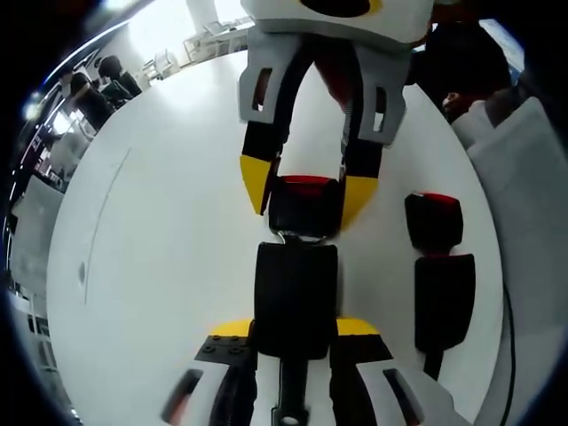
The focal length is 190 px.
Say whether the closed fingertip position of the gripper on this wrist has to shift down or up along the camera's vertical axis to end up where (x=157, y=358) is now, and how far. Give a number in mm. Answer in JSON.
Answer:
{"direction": "down", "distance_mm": 71}

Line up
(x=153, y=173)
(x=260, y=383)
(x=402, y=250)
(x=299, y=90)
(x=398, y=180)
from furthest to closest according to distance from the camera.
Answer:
(x=299, y=90), (x=153, y=173), (x=398, y=180), (x=402, y=250), (x=260, y=383)

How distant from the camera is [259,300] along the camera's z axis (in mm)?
102

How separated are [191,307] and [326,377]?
0.401ft

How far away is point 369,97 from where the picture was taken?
2.96 inches

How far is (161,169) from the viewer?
19.0cm

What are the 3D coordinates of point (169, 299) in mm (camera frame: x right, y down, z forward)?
(-111, 67, 134)

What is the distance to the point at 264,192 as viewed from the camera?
0.400 ft

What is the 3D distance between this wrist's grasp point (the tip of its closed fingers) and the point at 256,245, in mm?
62

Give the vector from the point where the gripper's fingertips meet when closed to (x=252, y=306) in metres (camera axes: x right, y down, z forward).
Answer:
(-0.034, 0.002, 0.014)

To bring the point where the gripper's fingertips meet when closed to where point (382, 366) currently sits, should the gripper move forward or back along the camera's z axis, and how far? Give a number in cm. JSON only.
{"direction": "back", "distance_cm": 6.6}

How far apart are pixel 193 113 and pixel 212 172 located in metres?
0.152

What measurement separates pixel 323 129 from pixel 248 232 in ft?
0.452

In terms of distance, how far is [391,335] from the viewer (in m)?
0.113

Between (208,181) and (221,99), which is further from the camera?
(221,99)

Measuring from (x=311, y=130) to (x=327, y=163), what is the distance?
49 millimetres

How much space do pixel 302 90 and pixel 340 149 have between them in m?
0.132

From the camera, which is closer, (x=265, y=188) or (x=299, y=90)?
(x=265, y=188)

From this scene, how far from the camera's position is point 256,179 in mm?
116

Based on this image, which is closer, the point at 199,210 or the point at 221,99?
the point at 199,210

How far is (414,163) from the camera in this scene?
0.541 feet

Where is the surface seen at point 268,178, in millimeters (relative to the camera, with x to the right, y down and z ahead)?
(-15, -30, 118)

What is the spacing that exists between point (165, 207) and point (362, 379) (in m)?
0.215

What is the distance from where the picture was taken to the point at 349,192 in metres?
0.111

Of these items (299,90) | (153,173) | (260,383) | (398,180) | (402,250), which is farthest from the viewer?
(299,90)

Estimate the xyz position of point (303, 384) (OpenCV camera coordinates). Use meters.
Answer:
(0.007, 0.103, 0.090)

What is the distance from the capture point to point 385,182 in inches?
6.25
